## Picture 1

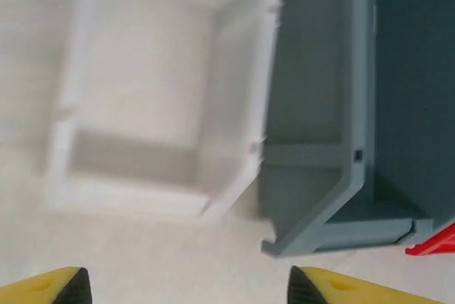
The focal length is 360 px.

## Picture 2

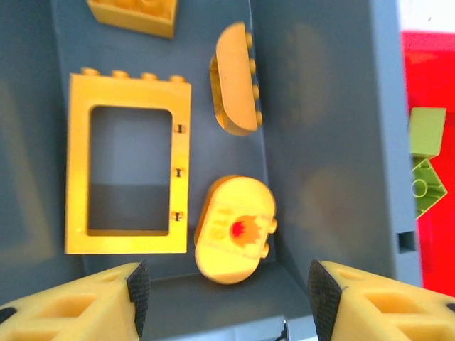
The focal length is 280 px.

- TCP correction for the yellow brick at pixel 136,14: left by 0.054 m, then up by 0.083 m
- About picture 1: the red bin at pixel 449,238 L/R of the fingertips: right
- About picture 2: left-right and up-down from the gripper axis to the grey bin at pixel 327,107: right by 0.043 m, then up by 0.045 m
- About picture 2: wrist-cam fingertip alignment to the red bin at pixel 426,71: right by 0.113 m, then up by 0.054 m
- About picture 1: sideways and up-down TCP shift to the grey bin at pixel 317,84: right by 0.086 m, then up by 0.007 m
